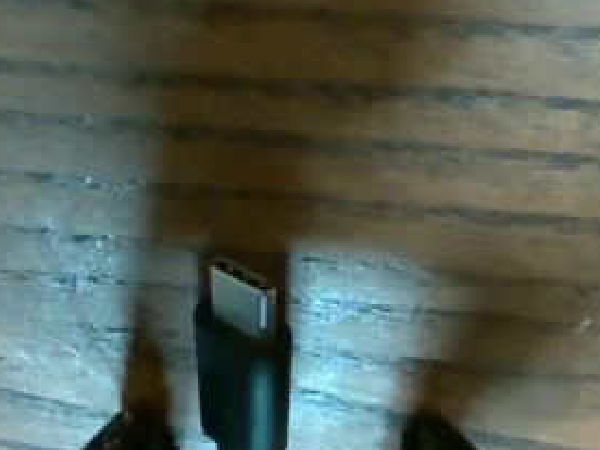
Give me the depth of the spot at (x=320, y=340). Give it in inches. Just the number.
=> 3.5
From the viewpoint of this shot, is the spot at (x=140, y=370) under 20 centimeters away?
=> Yes
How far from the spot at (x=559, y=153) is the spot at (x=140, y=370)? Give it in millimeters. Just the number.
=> 58
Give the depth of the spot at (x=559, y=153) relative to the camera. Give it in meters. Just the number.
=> 0.075
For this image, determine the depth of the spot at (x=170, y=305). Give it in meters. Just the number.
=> 0.086
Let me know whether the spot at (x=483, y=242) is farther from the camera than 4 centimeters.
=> Yes
